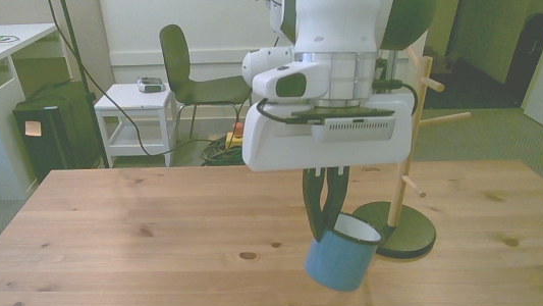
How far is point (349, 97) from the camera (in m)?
0.406
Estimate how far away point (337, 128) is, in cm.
44.6
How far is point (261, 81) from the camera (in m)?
0.423
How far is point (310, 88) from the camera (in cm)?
40.4
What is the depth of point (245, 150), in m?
0.455
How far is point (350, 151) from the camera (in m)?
0.455
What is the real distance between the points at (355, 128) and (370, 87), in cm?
5.0
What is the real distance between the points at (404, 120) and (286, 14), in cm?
18.3
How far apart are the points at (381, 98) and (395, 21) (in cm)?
9.5
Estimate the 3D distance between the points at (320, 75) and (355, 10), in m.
0.066
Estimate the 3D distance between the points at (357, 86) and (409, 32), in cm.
12.6
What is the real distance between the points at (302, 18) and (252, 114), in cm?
11.0
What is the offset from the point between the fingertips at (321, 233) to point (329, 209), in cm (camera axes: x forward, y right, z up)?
-2.3, 0.5, 3.1
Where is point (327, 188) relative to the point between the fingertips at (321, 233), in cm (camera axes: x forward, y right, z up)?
-2.2, 0.2, 5.8
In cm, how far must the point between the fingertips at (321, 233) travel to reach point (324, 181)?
7.6
